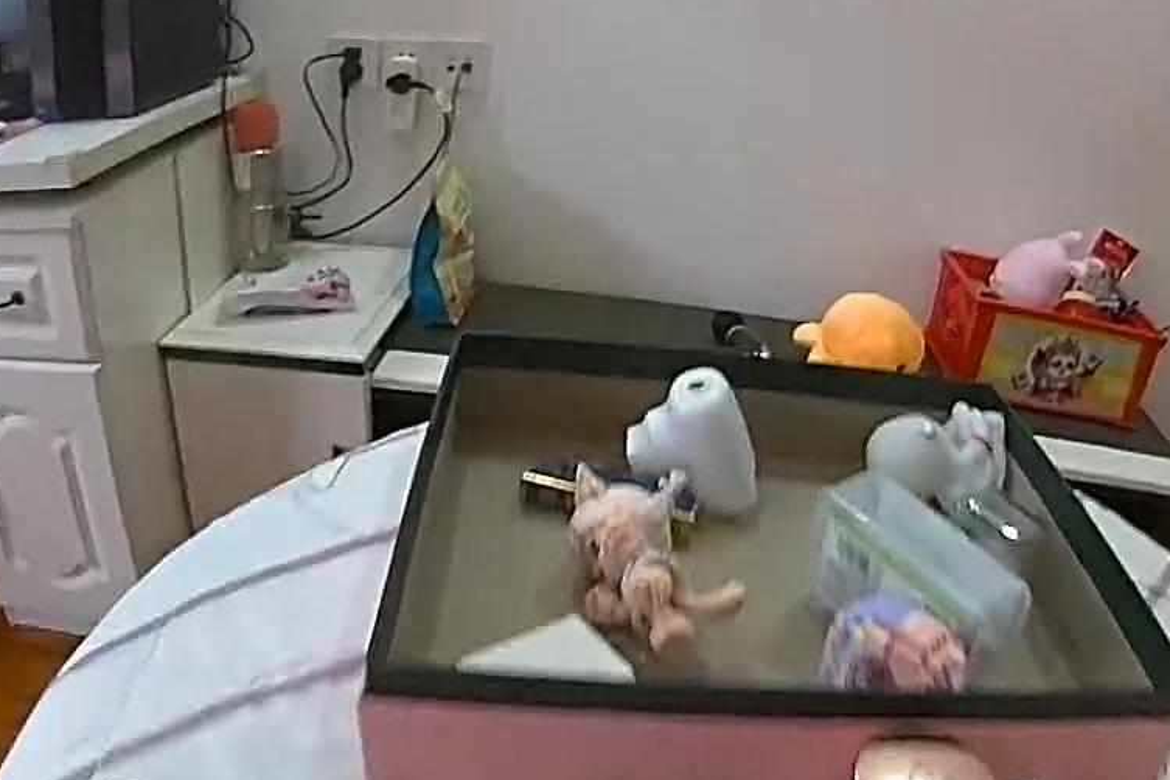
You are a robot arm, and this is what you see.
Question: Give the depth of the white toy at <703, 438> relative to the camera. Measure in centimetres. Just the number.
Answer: 41.6

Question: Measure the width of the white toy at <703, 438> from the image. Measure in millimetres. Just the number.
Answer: 54

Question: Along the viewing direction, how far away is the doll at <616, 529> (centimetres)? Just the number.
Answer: 34.5

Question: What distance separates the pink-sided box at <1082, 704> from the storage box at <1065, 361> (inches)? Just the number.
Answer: 45.1

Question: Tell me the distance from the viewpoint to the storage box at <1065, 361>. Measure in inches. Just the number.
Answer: 48.5

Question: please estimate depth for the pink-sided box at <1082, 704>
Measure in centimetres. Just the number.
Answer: 27.0

